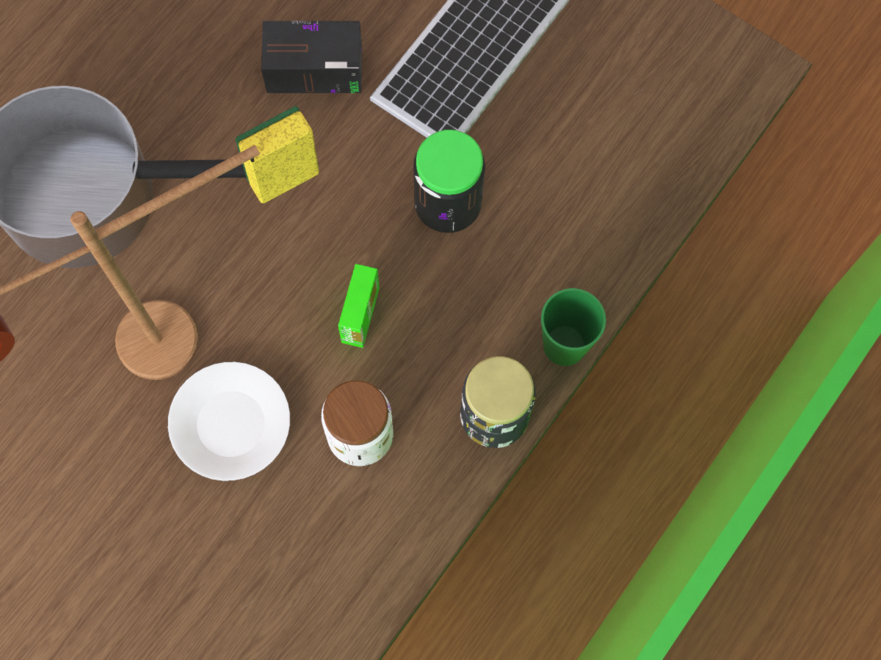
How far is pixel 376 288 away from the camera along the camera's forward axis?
1741 millimetres

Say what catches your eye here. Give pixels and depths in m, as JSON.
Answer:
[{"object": "cup", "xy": [571, 325], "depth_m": 1.752}, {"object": "box", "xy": [312, 56], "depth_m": 1.793}]

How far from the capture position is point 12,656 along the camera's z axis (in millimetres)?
1640

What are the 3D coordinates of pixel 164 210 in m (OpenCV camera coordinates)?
(-0.354, -0.154, 1.804)

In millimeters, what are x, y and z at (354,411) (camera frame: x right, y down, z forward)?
(-98, 93, 1605)

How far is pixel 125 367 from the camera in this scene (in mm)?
1737

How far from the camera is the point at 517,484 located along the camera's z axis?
232.5 centimetres

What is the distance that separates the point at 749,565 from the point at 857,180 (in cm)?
71.8

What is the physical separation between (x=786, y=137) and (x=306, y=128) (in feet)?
4.276

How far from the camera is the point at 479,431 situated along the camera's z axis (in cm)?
165.1

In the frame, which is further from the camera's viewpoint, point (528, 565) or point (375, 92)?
point (528, 565)

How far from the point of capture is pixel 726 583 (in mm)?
2281

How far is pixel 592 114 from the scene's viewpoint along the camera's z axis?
1.848m

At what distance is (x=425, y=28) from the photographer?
1868 mm

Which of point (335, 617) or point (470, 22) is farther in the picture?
point (470, 22)

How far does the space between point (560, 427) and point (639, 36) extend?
0.732 meters

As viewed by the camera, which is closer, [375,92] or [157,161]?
[157,161]

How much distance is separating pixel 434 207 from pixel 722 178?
0.390 m
